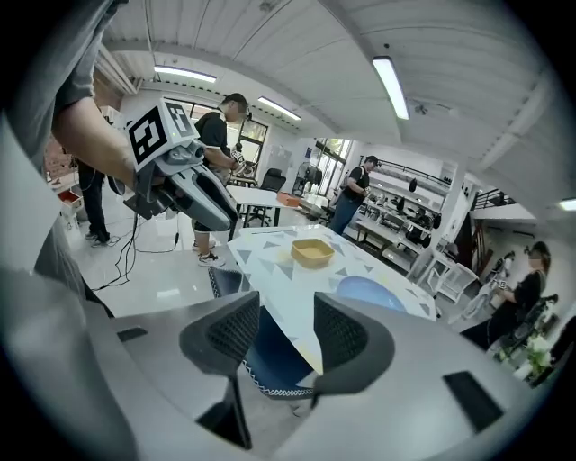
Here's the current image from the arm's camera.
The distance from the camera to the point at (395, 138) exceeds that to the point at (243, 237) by 1.929m.
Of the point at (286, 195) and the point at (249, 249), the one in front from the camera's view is the point at (249, 249).
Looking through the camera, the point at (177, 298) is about 0.844m away.
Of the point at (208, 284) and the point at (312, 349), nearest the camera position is the point at (312, 349).
